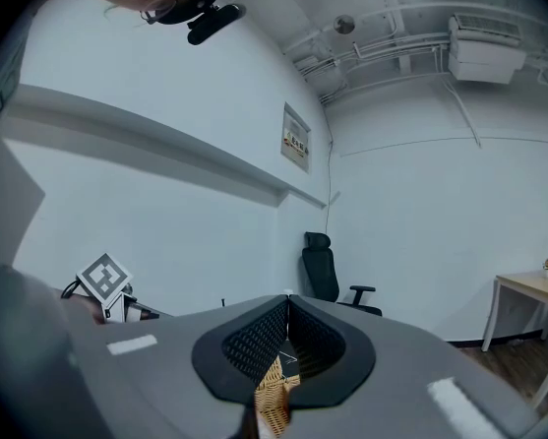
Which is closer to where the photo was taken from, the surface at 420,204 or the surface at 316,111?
The surface at 420,204
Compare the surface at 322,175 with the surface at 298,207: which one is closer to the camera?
The surface at 298,207
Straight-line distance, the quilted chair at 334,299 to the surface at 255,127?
Quilted chair not visible
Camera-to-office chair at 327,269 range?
Roughly 4.0 feet
